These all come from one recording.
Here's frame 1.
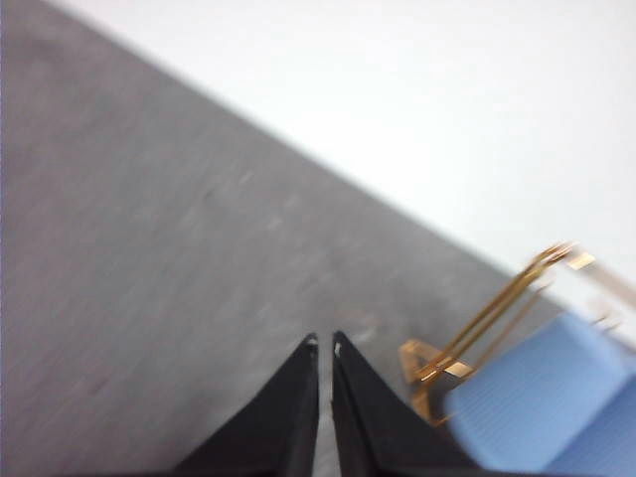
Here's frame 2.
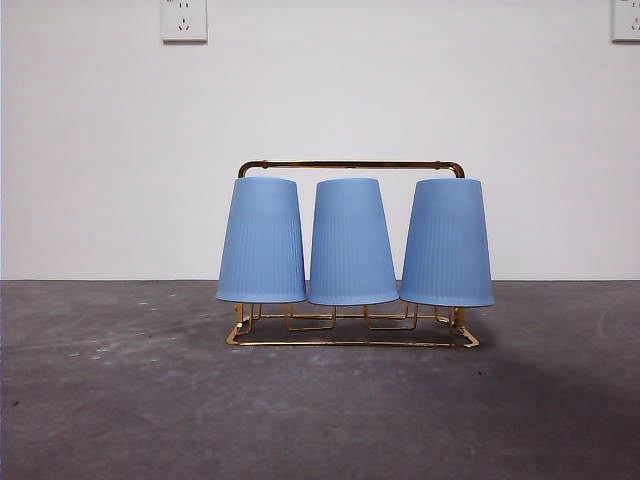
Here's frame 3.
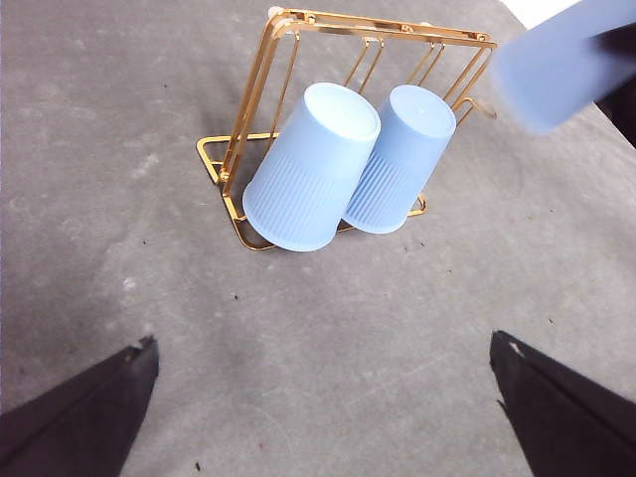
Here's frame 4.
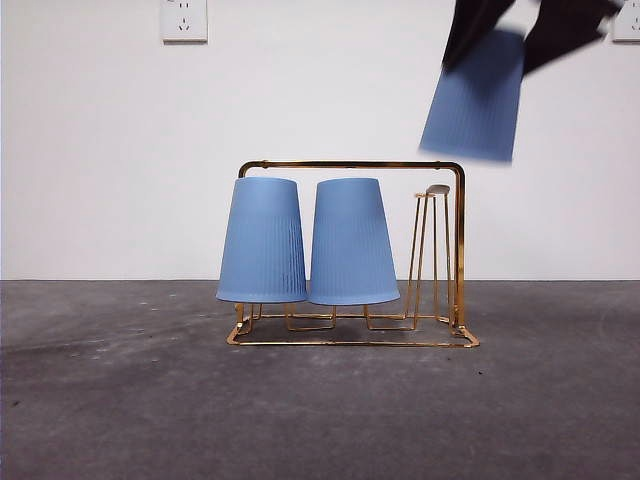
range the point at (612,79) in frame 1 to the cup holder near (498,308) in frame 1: 52.5 cm
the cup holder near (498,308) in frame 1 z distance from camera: 36.7 cm
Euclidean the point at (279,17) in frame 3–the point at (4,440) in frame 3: 28.4 cm
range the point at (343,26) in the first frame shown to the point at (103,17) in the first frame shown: 33.5 cm
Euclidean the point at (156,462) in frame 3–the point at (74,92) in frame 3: 32.0 cm
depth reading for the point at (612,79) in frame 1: 68.3 cm
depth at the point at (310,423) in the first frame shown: 10.0 cm
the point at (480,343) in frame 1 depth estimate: 56.5 cm
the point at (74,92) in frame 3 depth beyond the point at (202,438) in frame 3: 10.9 cm
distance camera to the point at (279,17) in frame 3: 29.5 cm
